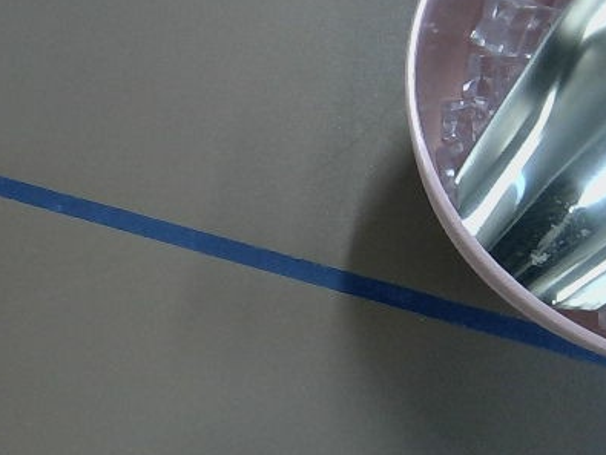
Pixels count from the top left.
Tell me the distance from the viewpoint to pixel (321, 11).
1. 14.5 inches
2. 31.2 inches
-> 1
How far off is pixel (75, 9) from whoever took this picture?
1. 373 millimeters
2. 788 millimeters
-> 1
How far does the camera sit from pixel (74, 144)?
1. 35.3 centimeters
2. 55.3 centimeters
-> 1
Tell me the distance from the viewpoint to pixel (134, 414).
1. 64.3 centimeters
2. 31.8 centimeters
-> 2
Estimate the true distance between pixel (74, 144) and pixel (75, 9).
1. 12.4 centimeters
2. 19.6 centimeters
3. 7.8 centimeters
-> 3
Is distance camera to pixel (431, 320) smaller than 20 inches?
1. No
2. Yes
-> 2
